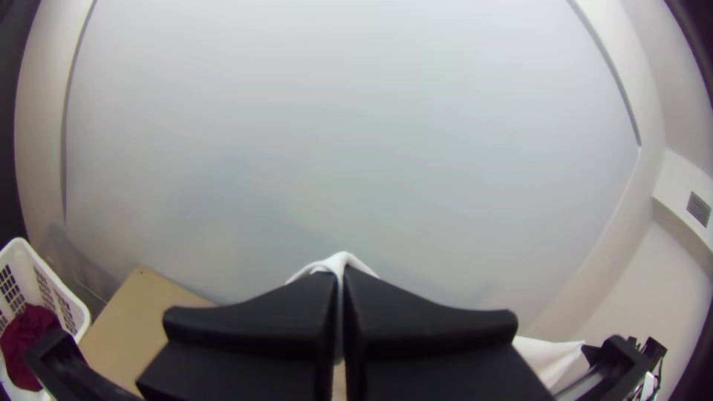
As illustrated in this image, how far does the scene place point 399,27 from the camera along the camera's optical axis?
0.370 metres

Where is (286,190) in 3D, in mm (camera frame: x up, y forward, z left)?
(29, 489, 101)

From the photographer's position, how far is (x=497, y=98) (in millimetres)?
422

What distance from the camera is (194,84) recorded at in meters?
0.387

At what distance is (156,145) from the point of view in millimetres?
425

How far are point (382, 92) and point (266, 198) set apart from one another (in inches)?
11.73

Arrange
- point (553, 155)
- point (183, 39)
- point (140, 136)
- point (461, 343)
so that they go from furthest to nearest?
point (553, 155) > point (140, 136) > point (183, 39) > point (461, 343)

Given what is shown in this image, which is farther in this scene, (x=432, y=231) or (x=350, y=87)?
(x=432, y=231)

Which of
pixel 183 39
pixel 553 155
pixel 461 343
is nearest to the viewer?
pixel 461 343

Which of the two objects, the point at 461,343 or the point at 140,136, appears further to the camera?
the point at 140,136

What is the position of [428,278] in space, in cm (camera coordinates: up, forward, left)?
(-18.2, 59.0, -22.4)

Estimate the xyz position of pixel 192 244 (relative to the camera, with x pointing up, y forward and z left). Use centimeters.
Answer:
(-9.2, 52.8, 34.2)

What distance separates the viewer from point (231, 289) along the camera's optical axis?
0.588 metres

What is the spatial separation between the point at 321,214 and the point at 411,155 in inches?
8.43

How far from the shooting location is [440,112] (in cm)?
43.7

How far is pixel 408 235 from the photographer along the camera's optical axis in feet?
1.781

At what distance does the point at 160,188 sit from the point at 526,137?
828mm

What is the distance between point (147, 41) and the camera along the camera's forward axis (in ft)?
1.085

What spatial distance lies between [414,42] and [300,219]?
411mm

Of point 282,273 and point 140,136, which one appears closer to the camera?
point 140,136

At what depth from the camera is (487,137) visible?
457 mm

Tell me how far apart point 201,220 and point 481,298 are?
2.527 ft

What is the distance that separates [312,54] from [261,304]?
43.9 cm
